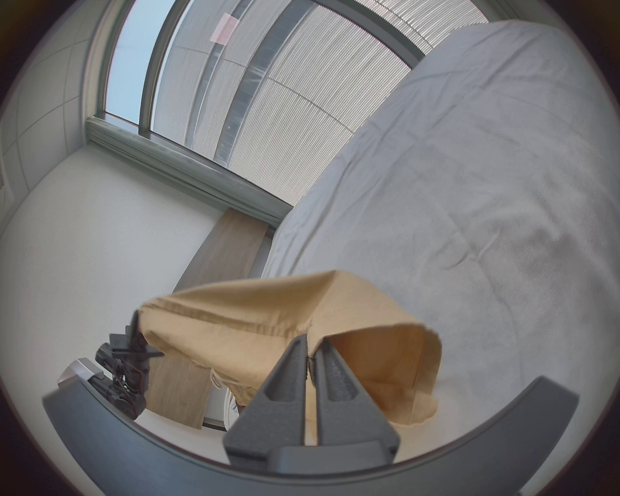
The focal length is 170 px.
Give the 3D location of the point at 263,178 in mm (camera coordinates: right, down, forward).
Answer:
(-377, -565, 1273)

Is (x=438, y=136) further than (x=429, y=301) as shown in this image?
Yes

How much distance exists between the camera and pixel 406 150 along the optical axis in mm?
342

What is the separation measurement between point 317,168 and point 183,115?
1.197 metres

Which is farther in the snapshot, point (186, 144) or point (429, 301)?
point (186, 144)

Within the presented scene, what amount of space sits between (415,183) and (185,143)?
5.549ft

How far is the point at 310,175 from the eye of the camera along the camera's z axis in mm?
1214

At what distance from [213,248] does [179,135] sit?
1.058 metres

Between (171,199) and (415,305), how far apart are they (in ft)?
5.605

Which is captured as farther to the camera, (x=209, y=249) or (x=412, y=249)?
(x=209, y=249)

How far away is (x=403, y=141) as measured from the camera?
0.365m

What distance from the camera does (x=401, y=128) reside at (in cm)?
40.1

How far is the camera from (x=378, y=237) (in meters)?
0.316

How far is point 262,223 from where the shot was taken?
144.6cm

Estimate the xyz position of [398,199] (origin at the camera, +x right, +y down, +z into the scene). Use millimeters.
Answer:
(180, -98, 305)

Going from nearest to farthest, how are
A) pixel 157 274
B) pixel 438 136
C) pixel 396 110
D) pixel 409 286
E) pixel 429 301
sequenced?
pixel 429 301
pixel 409 286
pixel 438 136
pixel 396 110
pixel 157 274

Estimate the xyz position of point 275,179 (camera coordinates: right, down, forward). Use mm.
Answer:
(-273, -551, 1266)

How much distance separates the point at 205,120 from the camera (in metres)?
0.956

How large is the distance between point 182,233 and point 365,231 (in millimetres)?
1300

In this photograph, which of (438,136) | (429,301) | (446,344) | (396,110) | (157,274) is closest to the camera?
(446,344)

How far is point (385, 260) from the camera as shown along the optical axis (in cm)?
27.7

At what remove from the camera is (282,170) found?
120.8cm

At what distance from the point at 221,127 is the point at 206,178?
406 millimetres
